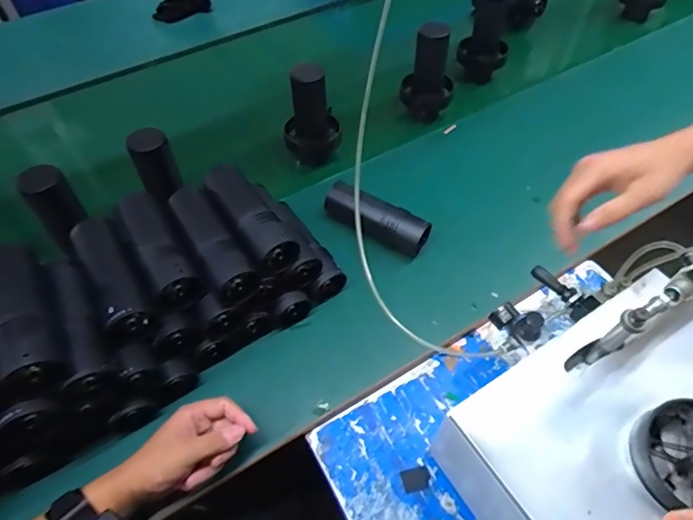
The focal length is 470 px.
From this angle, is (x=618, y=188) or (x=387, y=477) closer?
(x=618, y=188)

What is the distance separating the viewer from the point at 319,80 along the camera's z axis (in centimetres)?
73.1

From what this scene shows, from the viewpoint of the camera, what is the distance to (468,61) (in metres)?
0.970

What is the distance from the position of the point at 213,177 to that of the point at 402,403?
0.390 meters

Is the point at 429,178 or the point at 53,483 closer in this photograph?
the point at 53,483

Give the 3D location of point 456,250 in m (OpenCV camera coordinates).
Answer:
(0.172, -0.015, 0.736)

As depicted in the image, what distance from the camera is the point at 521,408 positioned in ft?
1.499

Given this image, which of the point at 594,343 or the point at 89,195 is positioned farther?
the point at 89,195

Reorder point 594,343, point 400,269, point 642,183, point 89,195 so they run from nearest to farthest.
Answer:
point 642,183, point 594,343, point 400,269, point 89,195

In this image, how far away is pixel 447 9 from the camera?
1.382m

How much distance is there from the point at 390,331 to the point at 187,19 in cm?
93.2

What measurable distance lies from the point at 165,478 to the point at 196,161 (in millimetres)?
579

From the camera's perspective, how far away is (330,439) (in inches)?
22.95

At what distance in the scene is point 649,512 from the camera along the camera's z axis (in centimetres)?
39.4

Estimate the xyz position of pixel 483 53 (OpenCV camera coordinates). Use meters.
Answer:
(0.279, -0.422, 0.959)

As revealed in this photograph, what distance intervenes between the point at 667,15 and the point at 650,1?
23.3cm

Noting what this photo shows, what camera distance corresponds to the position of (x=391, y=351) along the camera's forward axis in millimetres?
622

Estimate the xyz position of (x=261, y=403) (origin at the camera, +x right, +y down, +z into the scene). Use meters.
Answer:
(-0.107, 0.182, 0.594)

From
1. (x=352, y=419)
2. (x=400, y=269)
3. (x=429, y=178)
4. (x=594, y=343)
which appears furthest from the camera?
(x=429, y=178)

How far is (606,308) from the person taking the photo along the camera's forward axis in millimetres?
498

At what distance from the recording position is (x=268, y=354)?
24.89 inches

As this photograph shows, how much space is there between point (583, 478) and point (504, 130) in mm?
630

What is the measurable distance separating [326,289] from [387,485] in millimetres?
263
